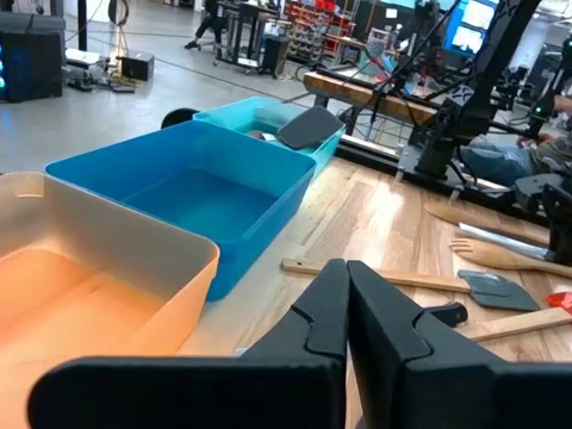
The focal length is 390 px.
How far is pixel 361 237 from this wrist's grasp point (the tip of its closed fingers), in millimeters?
389

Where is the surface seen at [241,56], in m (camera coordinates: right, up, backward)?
(-0.573, 2.052, -5.072)

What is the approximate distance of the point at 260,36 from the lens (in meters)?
4.78

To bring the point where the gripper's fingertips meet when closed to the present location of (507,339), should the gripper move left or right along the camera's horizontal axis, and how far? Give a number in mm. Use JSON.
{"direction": "right", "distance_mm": 202}

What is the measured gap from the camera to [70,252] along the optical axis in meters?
0.33

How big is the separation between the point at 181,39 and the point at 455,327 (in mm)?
5947

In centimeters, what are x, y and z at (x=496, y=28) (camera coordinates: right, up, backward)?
(33.2, 29.5, -58.7)

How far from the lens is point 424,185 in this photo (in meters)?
0.71

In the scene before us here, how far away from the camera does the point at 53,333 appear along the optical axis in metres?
0.27

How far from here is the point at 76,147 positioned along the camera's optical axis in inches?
100.46

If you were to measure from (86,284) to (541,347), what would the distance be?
1.387 feet

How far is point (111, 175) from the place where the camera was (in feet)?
1.41

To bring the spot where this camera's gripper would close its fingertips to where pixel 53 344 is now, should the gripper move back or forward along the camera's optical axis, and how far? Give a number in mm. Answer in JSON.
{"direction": "forward", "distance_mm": 155}

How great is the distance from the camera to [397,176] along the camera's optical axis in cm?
71.6

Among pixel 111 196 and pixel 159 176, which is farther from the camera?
pixel 159 176

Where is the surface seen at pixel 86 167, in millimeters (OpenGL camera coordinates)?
(-198, 47, -397)

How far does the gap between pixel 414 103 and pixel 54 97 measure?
3078 mm

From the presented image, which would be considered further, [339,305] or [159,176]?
[159,176]

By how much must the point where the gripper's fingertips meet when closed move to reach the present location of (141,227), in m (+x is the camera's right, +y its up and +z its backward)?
(-0.123, 0.011, -0.181)

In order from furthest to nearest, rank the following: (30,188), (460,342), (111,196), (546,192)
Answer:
(546,192) → (111,196) → (30,188) → (460,342)

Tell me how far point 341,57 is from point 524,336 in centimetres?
450.0

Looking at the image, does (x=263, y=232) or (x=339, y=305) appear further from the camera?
(x=263, y=232)

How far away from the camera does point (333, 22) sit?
431.4 cm

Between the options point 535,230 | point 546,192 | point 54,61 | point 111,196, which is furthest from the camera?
point 54,61

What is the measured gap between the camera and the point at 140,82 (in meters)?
4.12

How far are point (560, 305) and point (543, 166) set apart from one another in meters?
1.28

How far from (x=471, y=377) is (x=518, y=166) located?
1758mm
